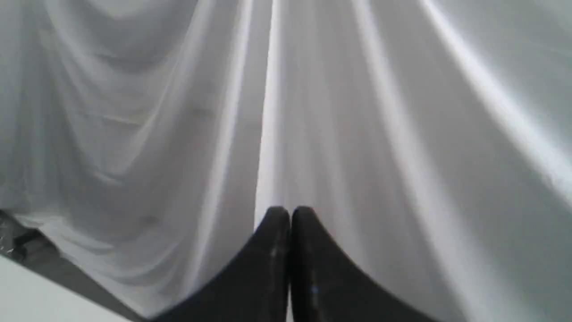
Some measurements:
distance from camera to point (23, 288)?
74 cm.
